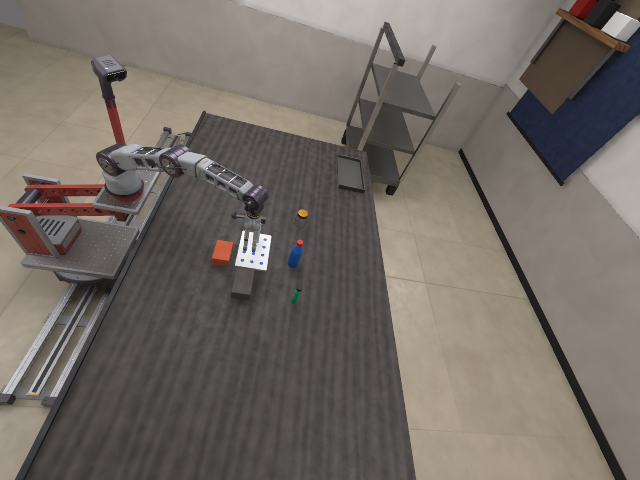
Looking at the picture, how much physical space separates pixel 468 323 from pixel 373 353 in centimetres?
174.5

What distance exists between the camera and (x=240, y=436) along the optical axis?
41.14 inches

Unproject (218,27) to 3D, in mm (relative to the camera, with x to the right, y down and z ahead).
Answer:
(-1163, -2434, 3511)

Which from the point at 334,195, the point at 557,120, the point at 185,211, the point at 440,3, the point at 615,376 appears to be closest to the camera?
the point at 185,211

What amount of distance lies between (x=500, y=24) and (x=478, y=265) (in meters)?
2.769

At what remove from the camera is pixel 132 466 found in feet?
3.045

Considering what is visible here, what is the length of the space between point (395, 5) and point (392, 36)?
1.062m

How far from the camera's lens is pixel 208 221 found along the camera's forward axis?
1576 millimetres

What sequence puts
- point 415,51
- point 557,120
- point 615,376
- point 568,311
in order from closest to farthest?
point 615,376 < point 568,311 < point 557,120 < point 415,51

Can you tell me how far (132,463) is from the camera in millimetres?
932

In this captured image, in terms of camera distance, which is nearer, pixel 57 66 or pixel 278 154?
pixel 278 154

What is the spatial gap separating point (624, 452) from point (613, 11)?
358.7 cm

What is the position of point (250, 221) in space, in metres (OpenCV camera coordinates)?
(-0.286, -0.076, 1.259)

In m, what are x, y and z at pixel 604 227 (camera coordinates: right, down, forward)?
(2.359, -0.104, 2.542)

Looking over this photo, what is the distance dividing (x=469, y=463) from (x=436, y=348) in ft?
2.462

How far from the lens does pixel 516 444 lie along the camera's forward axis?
215.6 cm

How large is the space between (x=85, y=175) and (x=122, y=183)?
1574mm

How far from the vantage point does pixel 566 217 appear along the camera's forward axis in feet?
9.432

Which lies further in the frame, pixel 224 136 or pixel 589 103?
pixel 589 103

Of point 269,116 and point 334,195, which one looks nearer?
point 334,195

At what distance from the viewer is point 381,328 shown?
145.0cm

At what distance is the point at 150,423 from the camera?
39.50 inches

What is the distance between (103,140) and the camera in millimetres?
2936
